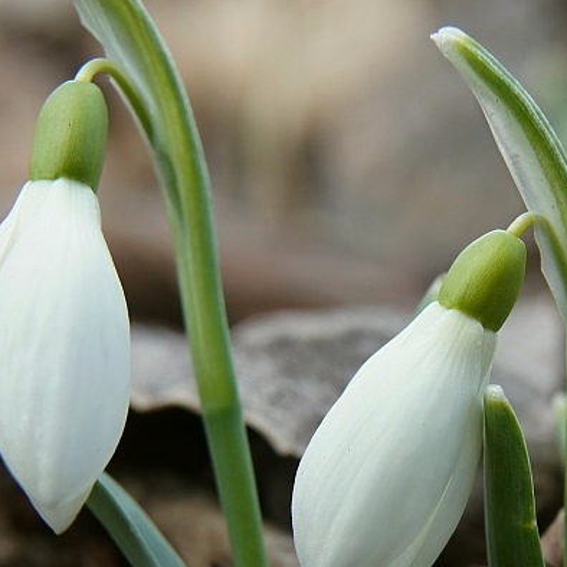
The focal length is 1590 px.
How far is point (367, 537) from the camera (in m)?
0.092
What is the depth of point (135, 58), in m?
0.101
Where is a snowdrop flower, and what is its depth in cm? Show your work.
Position in the image: (26, 336)
Endpoints: (9, 469), (91, 85)
Span in the image = sqrt((91 - 9)^2 + (469 - 85)^2) = 393 px
Actual span ≈ 2.3 cm
Depth = focal length * actual span / span in the image = 1590 * 2.3 / 393 = 9.3 cm
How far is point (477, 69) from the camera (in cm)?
9.4
